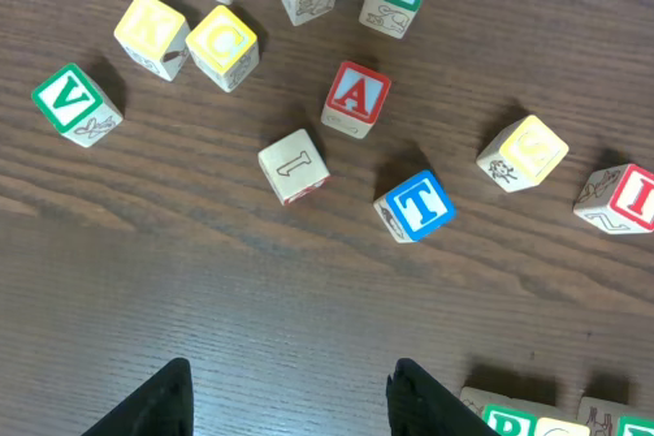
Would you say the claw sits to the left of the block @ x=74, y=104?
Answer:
no
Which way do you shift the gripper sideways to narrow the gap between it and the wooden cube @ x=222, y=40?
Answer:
left
